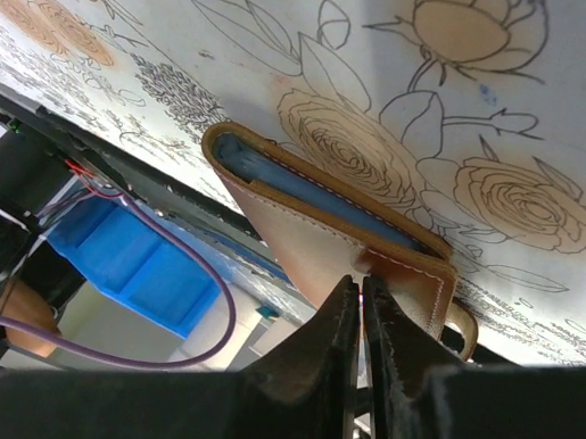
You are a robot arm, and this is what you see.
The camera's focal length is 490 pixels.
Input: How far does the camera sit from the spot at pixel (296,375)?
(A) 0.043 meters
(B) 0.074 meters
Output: B
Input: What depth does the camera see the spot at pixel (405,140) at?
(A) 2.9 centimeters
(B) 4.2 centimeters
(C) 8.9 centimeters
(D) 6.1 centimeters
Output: C
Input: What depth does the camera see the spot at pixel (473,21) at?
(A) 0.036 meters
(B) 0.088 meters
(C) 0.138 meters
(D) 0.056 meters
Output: D
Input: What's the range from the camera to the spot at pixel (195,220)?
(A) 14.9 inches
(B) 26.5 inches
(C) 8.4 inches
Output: A
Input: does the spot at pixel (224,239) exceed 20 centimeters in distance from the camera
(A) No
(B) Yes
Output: B
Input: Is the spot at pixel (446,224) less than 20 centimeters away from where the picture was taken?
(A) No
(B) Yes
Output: B
